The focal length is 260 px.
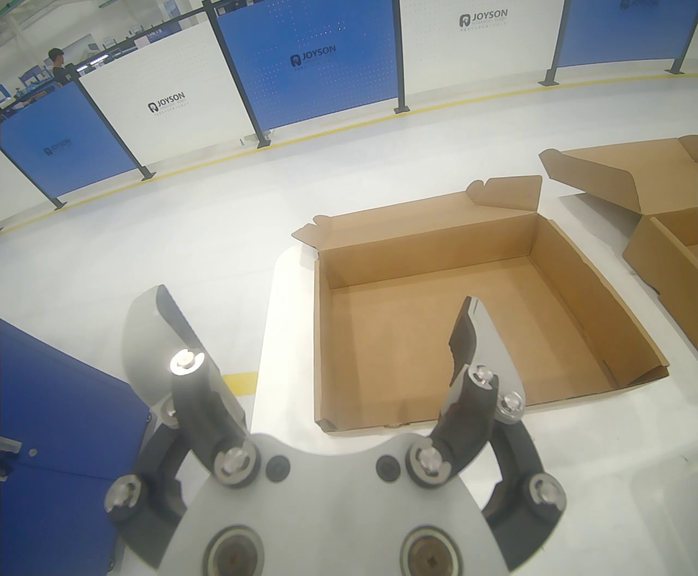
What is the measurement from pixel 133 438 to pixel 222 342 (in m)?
0.532

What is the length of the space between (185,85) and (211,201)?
130.7 centimetres

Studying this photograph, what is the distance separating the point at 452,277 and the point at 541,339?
0.446 ft

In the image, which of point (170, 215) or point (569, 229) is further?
point (170, 215)

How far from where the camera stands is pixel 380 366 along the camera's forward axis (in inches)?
12.91

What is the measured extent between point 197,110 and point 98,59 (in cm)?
101.5

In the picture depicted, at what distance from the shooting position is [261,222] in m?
1.984

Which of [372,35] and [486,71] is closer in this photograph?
[372,35]

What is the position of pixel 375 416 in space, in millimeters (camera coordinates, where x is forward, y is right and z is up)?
(292, 42, -145)

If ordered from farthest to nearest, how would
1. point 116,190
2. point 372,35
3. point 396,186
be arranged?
1. point 116,190
2. point 372,35
3. point 396,186

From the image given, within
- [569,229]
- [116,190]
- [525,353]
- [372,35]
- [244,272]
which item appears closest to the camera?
[525,353]

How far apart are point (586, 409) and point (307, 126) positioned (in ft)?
11.209

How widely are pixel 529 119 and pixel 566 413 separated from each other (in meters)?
2.787

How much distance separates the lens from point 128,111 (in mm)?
2652

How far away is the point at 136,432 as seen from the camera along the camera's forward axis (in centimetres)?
103.2

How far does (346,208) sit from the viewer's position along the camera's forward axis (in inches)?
72.19

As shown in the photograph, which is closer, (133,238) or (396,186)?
(396,186)

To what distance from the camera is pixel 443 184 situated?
5.743 feet

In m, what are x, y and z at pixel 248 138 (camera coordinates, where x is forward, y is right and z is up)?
(3.111, -1.101, 1.820)

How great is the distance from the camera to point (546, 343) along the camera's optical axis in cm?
29.9

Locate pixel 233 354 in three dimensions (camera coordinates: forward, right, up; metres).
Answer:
(1.313, -0.537, -0.337)

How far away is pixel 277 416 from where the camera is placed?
31.0cm

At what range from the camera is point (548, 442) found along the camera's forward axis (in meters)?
0.243
